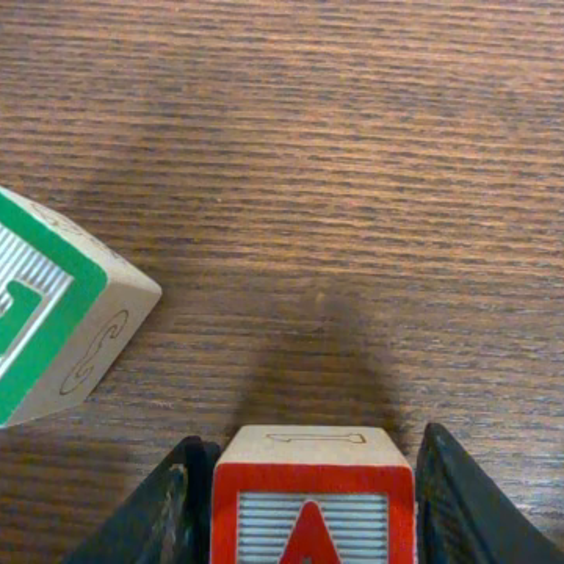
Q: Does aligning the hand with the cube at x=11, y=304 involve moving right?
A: No.
